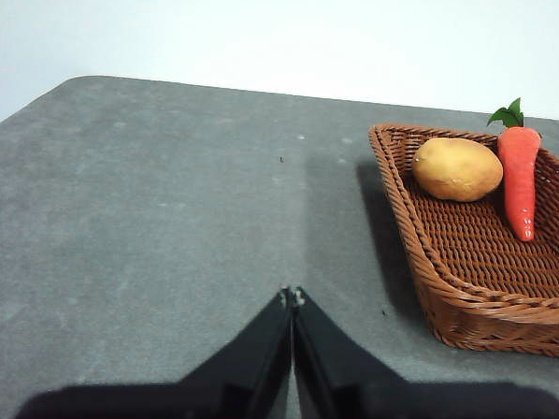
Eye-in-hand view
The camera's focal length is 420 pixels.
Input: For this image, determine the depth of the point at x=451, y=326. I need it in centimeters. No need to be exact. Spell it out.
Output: Twenty-seven centimetres
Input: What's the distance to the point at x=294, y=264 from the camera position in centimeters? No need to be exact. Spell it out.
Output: Thirty-four centimetres
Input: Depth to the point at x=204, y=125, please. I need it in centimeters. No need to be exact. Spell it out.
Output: Fifty-seven centimetres
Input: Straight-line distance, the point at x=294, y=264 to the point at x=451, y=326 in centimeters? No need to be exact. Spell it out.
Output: Thirteen centimetres
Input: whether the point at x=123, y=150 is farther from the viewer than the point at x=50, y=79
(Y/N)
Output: N
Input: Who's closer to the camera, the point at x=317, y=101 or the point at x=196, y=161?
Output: The point at x=196, y=161
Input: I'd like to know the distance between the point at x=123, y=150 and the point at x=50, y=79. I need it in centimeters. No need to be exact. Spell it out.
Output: Thirty-five centimetres
